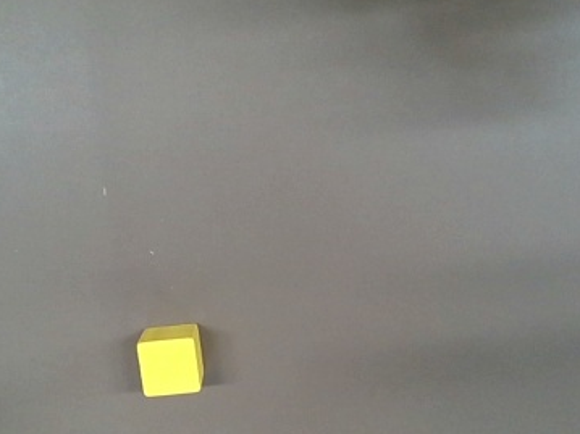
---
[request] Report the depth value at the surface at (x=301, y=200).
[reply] Around 55.9 cm
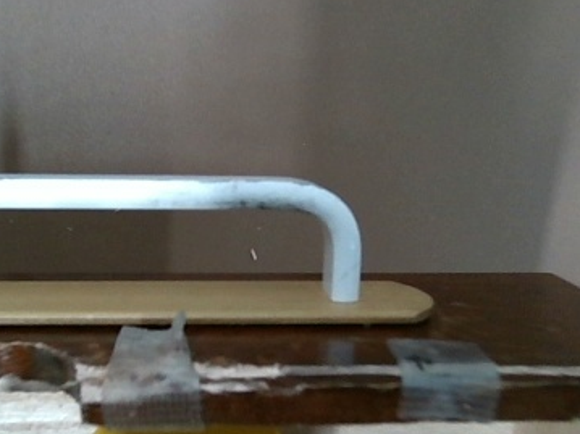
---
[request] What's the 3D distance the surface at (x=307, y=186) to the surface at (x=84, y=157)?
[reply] Around 17.9 cm
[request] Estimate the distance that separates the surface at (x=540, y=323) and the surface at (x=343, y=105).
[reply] Around 16.7 cm
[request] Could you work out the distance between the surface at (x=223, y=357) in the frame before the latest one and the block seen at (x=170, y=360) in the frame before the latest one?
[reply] Around 7.0 cm
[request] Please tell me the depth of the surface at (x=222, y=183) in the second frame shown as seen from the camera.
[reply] Around 14.1 cm
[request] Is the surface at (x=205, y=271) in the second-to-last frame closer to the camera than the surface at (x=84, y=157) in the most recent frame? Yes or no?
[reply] No
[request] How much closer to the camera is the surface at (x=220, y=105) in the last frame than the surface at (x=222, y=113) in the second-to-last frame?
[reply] 25.2 cm
